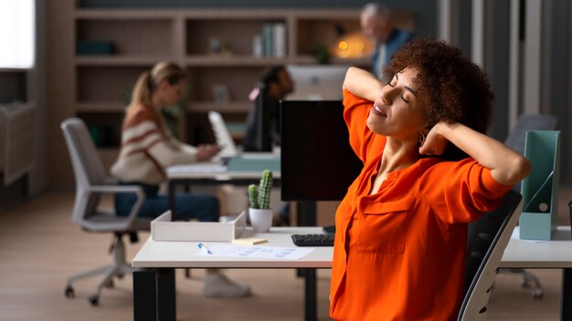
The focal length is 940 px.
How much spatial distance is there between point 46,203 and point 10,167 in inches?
27.8

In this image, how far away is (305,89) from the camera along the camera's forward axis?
641 centimetres

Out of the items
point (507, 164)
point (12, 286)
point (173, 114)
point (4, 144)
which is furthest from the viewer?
point (173, 114)

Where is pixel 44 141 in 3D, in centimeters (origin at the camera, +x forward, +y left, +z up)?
(909, 234, 18)

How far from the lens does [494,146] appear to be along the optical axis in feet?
6.55

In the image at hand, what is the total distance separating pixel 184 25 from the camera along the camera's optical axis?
9.11 meters

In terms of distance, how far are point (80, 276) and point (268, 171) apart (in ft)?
6.27

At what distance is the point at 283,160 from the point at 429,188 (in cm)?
101

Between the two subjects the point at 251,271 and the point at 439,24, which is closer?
the point at 251,271

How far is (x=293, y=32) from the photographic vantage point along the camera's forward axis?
359 inches

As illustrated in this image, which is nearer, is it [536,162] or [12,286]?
[536,162]

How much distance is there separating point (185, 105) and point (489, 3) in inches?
126

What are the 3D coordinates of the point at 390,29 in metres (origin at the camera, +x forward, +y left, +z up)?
(7.52, -0.84, 1.05)

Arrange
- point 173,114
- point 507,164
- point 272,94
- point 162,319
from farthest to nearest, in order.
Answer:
1. point 173,114
2. point 272,94
3. point 162,319
4. point 507,164

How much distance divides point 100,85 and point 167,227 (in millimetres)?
6982

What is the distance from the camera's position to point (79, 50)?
30.1ft

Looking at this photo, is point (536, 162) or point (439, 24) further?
point (439, 24)

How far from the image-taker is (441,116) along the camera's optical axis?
212cm

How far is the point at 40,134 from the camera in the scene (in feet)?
29.3

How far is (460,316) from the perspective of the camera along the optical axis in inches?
83.4

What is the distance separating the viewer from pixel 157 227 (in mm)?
2781

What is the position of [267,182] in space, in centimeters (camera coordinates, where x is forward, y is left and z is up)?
(305, 6, -7)

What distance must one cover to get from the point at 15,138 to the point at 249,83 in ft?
8.81
